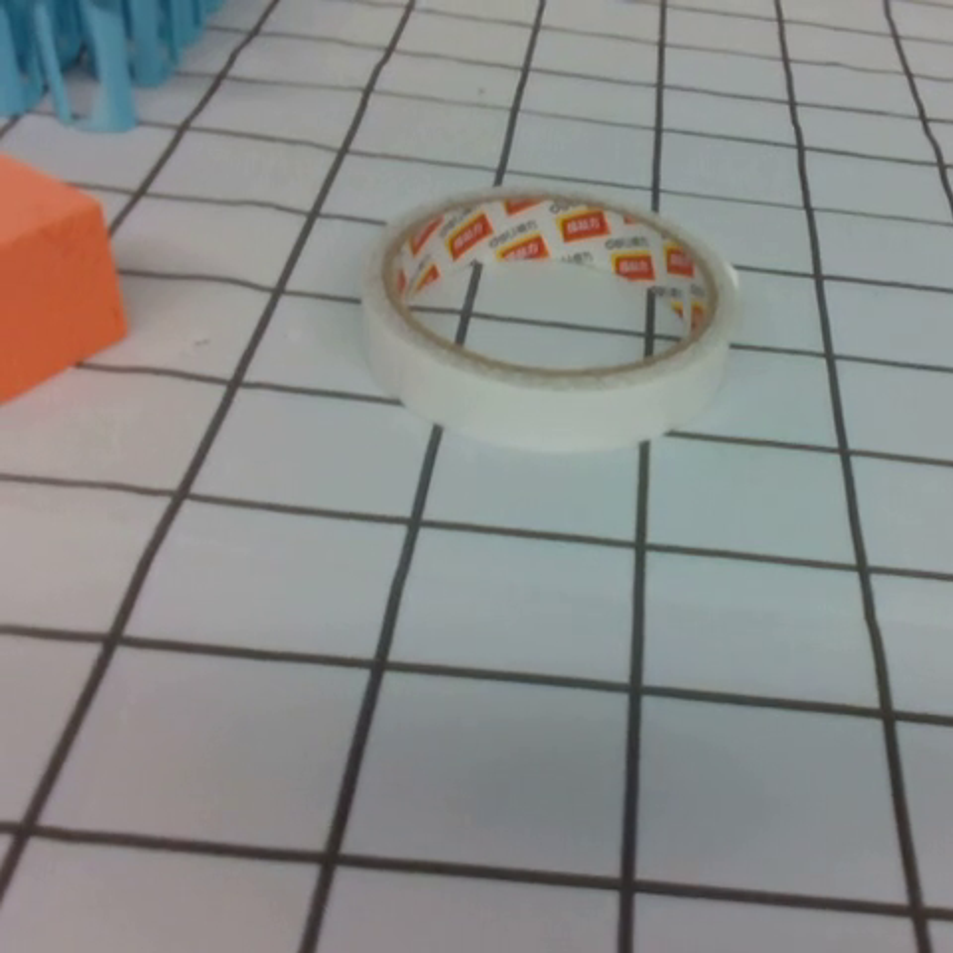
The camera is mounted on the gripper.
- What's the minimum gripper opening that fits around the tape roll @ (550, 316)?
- About 9.0 cm
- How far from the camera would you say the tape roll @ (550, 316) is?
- About 31.7 cm
